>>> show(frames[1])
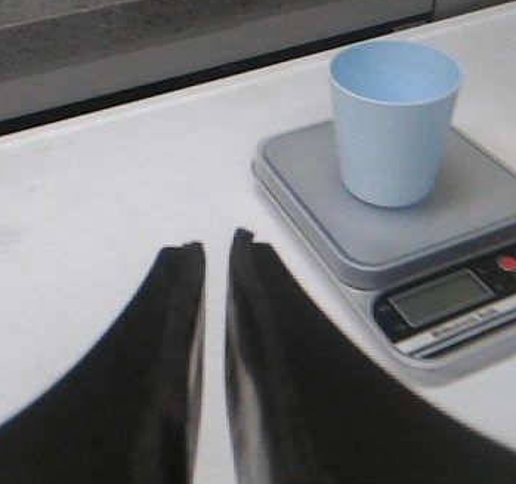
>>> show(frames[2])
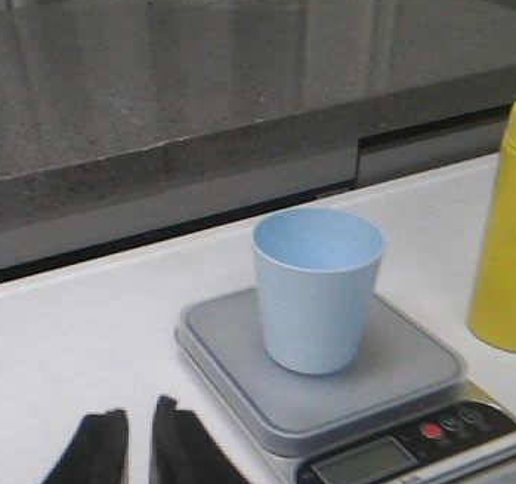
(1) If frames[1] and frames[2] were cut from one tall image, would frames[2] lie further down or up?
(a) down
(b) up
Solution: b
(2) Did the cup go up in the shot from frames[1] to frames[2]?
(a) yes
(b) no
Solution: b
